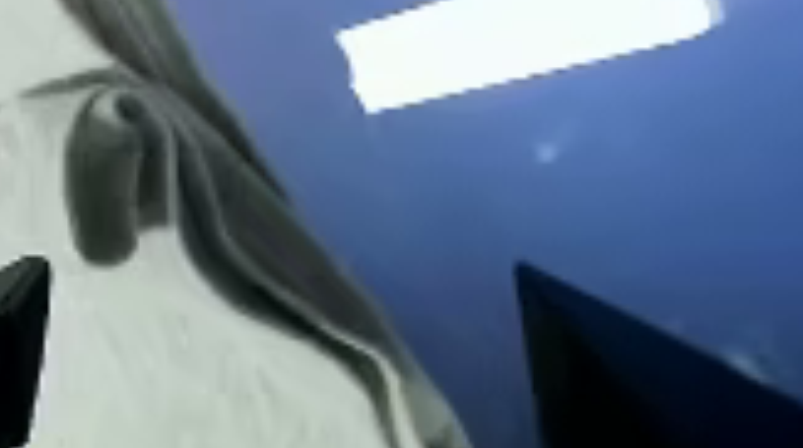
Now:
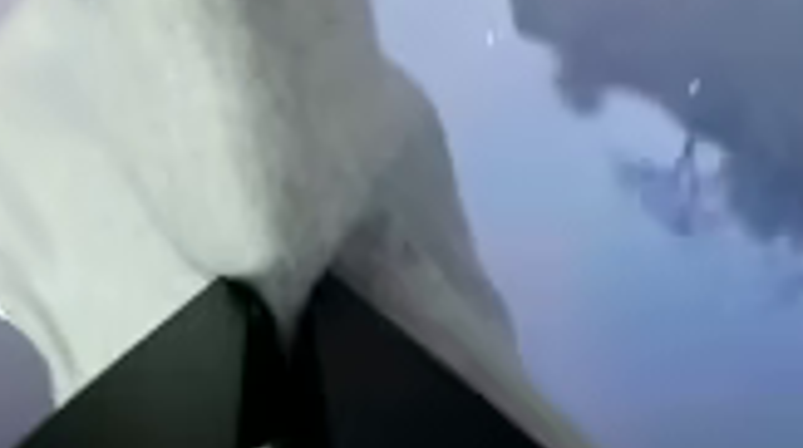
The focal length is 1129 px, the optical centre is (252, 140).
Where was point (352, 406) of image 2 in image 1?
on the gripper
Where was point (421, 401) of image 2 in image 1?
on the gripper
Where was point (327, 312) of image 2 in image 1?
on the gripper
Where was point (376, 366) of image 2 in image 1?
on the gripper
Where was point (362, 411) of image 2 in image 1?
on the gripper
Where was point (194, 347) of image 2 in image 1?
on the gripper
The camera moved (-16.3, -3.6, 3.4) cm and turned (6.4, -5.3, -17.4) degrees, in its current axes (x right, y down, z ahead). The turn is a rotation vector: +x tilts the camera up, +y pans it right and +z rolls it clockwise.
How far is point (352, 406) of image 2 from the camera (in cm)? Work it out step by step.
Match in image 1: it moves with the camera, so can't triangulate
Depth ≈ 11.5 cm
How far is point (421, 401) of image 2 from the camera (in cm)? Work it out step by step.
Match in image 1: it moves with the camera, so can't triangulate
Depth ≈ 11.5 cm
